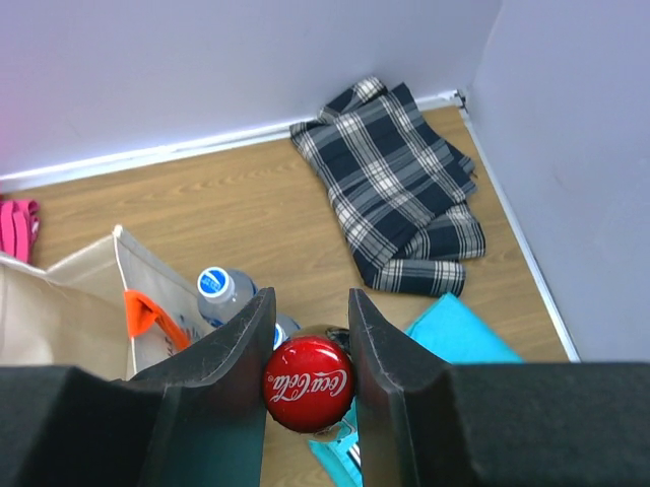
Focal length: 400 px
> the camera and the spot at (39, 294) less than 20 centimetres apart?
no
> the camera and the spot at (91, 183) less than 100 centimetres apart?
yes
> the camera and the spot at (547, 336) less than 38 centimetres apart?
no
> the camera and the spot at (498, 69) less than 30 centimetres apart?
no
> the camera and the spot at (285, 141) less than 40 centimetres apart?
no
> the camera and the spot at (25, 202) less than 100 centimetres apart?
yes
